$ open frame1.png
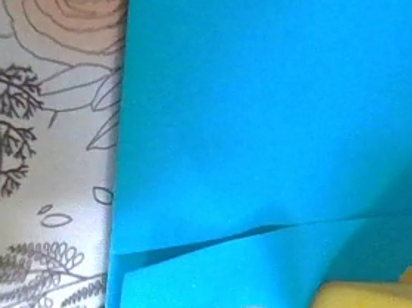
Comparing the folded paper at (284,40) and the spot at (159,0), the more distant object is the folded paper at (284,40).
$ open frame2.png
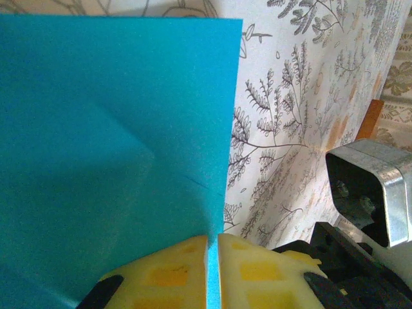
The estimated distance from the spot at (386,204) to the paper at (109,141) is 11.3 centimetres.
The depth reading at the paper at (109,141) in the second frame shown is 5.2 centimetres.
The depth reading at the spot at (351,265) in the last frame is 13.8 centimetres.
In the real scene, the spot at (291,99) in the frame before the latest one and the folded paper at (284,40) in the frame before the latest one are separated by 1.4 centimetres, point to point.
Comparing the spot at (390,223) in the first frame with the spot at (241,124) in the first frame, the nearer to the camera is the spot at (241,124) in the first frame.
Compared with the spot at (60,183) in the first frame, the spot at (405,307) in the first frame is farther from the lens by 3.2 centimetres.
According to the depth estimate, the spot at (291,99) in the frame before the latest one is 13.4 centimetres from the camera.
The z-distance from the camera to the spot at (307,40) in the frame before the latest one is 13.3 centimetres.
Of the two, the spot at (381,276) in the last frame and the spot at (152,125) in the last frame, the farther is the spot at (381,276) in the last frame.
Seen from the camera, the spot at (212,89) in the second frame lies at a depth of 7.0 centimetres.
